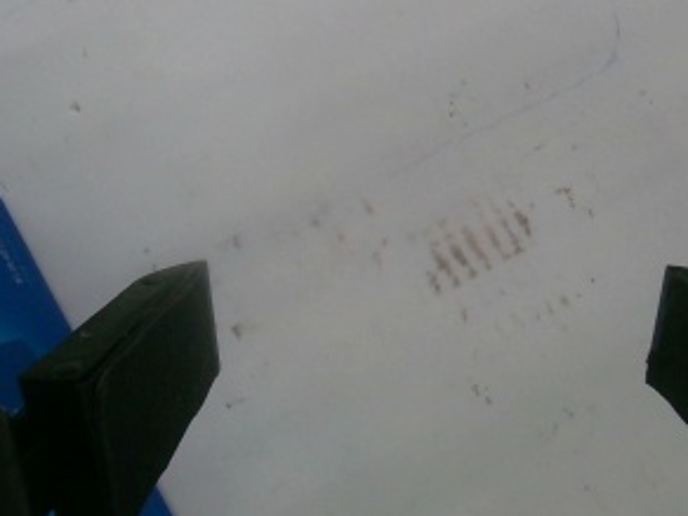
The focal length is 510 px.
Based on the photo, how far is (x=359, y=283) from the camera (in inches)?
11.96

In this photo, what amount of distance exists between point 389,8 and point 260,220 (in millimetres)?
152

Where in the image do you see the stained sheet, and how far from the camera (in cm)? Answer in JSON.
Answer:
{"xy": [411, 111], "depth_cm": 30.7}

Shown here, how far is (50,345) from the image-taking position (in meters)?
0.27

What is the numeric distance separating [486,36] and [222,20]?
0.16 meters

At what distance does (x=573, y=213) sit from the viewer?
1.018 feet

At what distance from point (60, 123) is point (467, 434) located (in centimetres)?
29.9

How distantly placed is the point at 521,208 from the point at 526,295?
54mm

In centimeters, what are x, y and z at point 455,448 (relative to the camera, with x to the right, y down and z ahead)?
(6.8, 11.5, 30.4)

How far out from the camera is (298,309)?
30.2 centimetres

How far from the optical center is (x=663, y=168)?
1.028 feet

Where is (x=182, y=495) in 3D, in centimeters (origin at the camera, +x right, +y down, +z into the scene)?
(-9.1, 13.6, 29.7)

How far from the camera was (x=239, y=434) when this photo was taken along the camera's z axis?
29.9 cm

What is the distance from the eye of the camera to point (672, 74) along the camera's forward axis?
0.32 m

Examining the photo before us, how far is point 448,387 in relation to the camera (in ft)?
1.00
